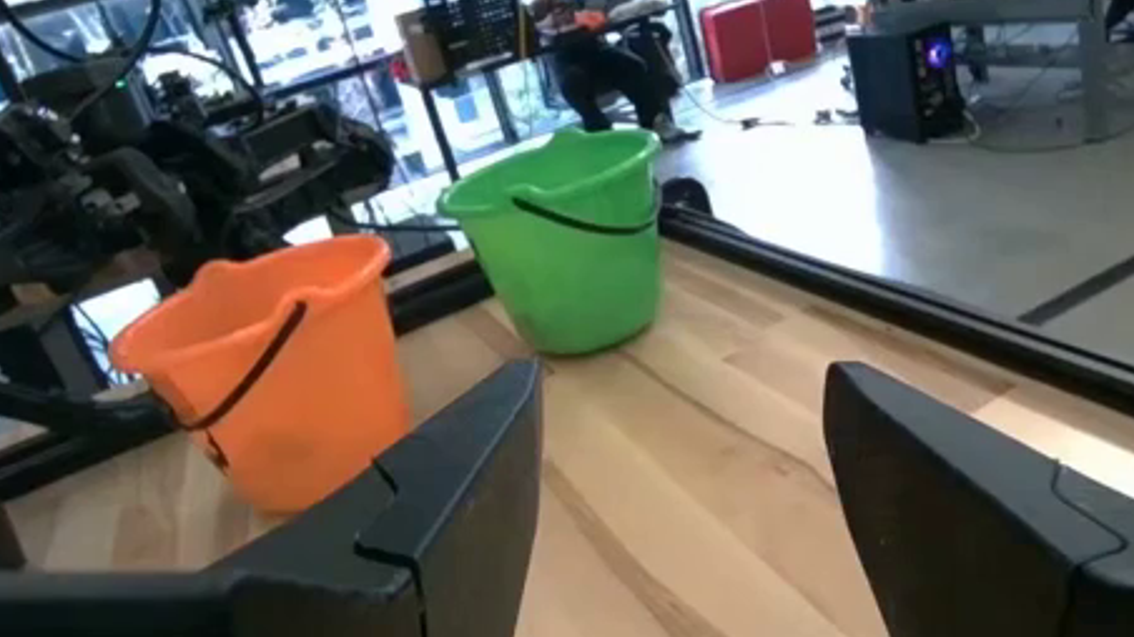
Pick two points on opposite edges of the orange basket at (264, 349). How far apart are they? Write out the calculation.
Real size ~ 13.2 cm
Edge pixels: (197, 437), (383, 288)
Size in pixels = sqrt((383 - 197)**2 + (437 - 288)**2) = 238 px
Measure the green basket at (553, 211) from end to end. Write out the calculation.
Real size ~ 13.0 cm
Edge pixels: (492, 285), (656, 203)
Size in pixels = sqrt((656 - 492)**2 + (285 - 203)**2) = 183 px
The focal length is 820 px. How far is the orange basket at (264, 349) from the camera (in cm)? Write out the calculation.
Depth = focal length * real size / size in pixels = 820 * 13.2 / 238 = 45.5 cm
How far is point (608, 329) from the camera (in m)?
0.59
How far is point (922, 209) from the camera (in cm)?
302.1
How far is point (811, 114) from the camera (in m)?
4.58
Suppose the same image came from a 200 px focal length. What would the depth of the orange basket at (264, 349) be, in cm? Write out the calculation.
Depth = focal length * real size / size in pixels = 200 * 13.2 / 238 = 11.1 cm
